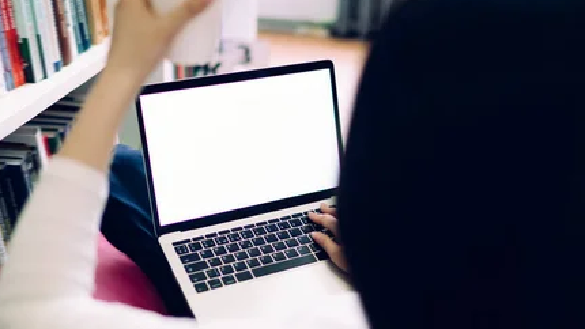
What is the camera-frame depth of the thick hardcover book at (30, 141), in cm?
117.4
